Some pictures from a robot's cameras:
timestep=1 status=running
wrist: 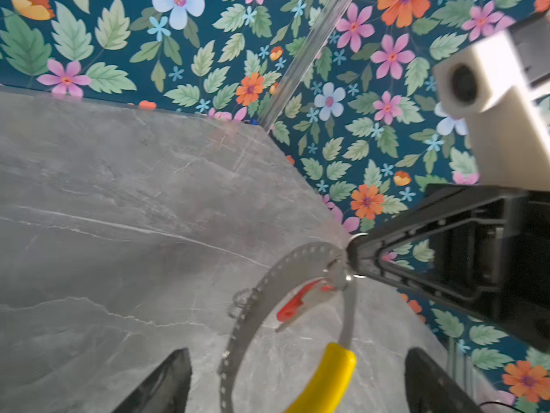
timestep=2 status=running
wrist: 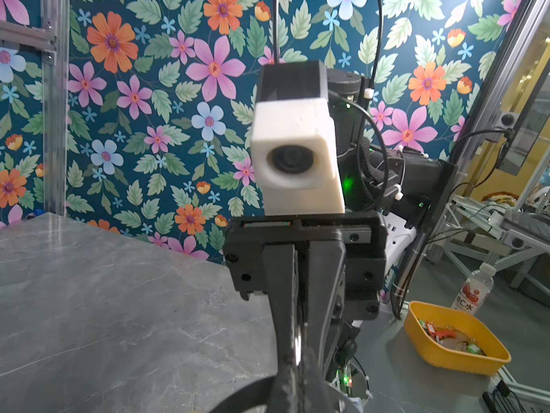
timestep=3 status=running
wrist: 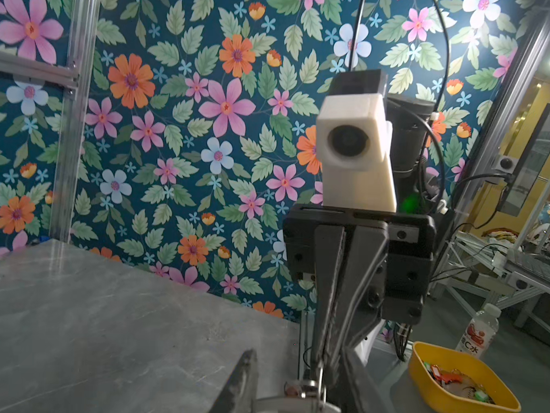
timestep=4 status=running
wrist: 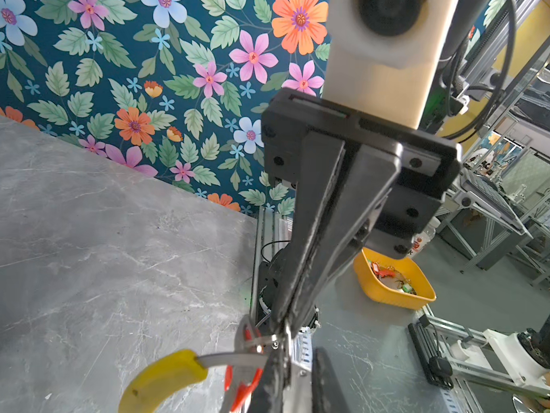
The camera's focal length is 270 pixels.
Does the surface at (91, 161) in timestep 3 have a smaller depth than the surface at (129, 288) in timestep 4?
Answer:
No.
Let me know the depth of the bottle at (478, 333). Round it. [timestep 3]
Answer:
~0.74 m.
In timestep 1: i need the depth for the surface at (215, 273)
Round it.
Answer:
~0.37 m.
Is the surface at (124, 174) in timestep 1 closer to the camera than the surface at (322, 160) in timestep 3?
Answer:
No.
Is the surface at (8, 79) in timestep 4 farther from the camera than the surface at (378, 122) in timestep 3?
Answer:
Yes.
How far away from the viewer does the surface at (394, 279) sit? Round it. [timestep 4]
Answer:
~0.81 m.
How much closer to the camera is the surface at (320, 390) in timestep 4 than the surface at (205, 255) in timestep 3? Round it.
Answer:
0.74 m.
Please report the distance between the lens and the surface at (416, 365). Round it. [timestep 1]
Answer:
~0.08 m.
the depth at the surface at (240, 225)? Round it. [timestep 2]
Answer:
~0.18 m.
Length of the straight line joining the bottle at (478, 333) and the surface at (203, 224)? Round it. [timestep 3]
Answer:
~0.86 m.
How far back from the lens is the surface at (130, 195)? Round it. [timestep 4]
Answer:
~0.61 m.
